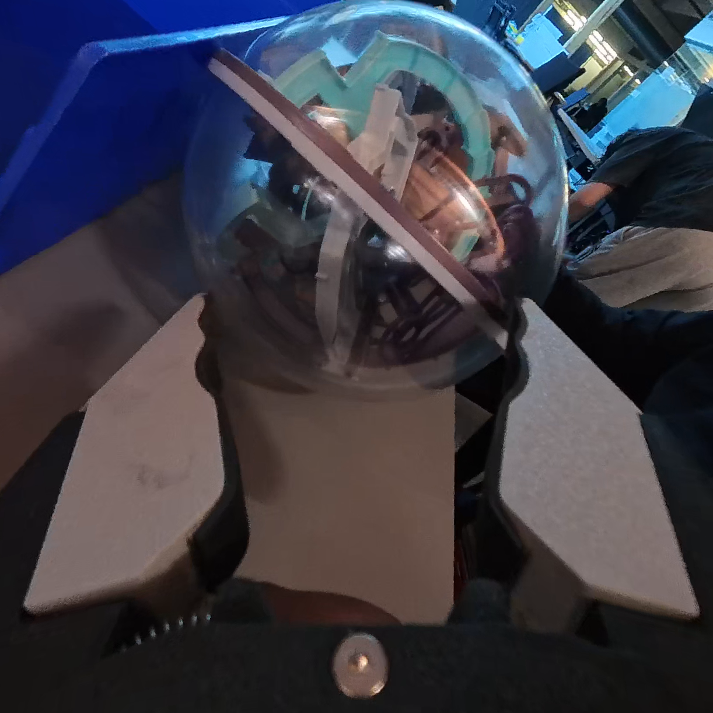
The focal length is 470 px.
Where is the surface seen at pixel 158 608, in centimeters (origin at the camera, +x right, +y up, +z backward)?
(-2.7, -3.4, -6.6)

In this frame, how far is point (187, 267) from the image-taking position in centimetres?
23.2

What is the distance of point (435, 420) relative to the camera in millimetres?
288

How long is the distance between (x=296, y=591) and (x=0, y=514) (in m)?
0.127

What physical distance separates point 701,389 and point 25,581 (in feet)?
1.452

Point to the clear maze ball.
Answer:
(371, 196)

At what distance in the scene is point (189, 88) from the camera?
179 millimetres

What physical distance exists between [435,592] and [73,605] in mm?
186

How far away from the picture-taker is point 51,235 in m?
0.182

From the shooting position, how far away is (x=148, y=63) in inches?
5.18

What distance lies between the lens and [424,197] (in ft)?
0.425

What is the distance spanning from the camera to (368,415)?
254 millimetres

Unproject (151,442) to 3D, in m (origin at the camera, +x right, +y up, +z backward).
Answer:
(-0.035, -0.015, -0.083)

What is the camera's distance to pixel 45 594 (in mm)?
62
